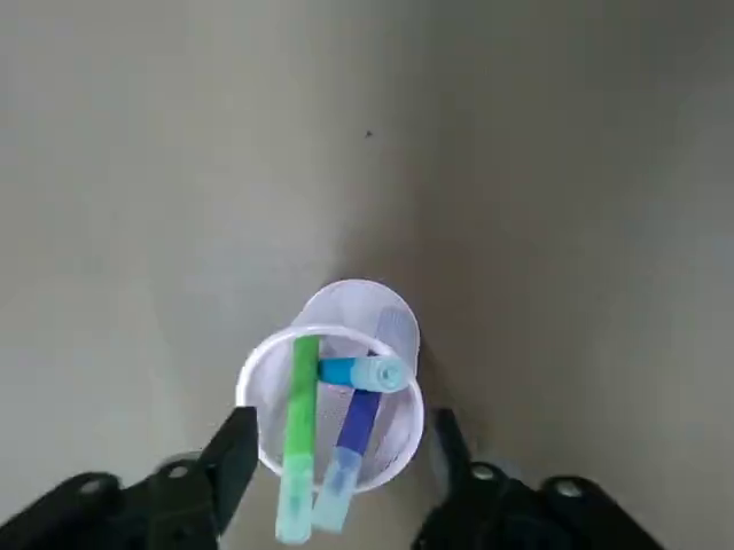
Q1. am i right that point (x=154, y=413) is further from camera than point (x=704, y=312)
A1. Yes

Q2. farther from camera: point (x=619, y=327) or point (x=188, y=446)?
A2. Between point (x=619, y=327) and point (x=188, y=446), the object deeper in the scene is point (x=188, y=446).

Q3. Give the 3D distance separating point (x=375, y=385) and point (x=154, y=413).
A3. A string stretched from point (x=375, y=385) to point (x=154, y=413) would measure 22.5 cm.

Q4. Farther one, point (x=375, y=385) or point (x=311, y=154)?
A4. Of point (x=375, y=385) and point (x=311, y=154), the more remote from the camera is point (x=311, y=154).

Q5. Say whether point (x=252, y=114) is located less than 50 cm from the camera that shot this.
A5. Yes

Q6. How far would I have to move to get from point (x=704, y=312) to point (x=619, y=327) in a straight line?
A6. Taking depth into account, point (x=704, y=312) and point (x=619, y=327) are 4.9 cm apart.

